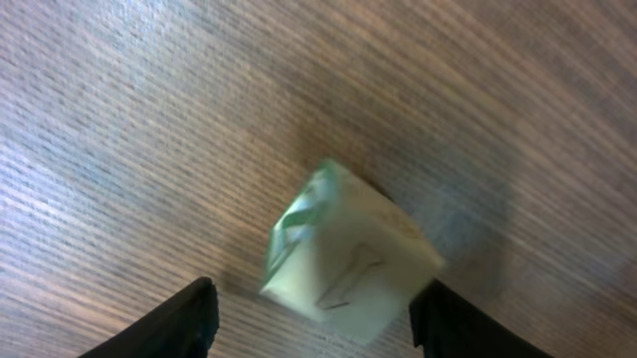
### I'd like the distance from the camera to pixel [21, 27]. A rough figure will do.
8 cm.

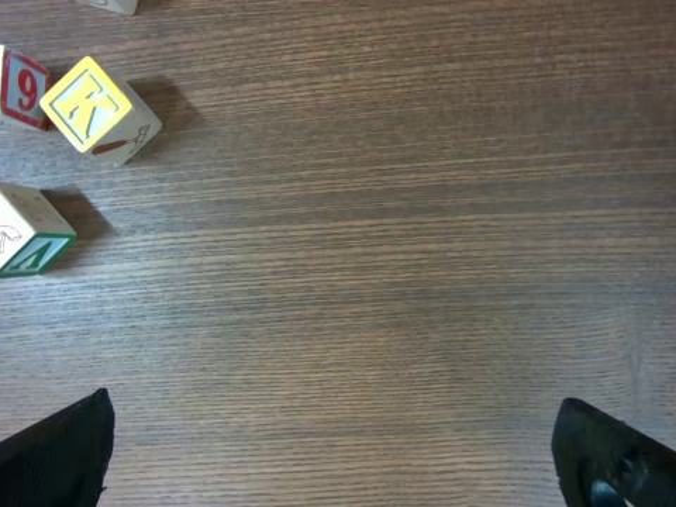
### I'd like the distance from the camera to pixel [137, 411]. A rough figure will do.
22 cm.

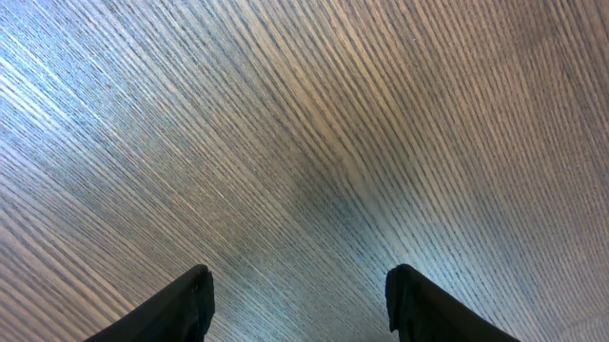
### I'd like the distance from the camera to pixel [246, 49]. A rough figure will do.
11 cm.

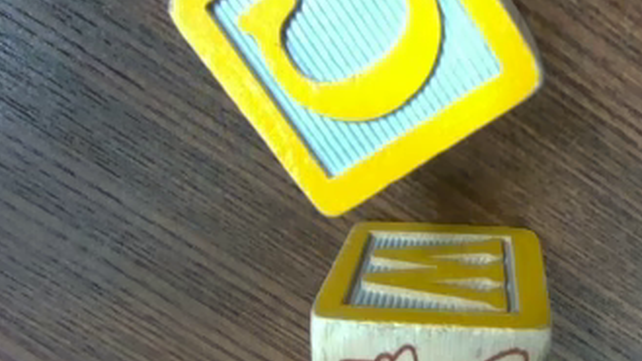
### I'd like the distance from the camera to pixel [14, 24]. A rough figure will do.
11 cm.

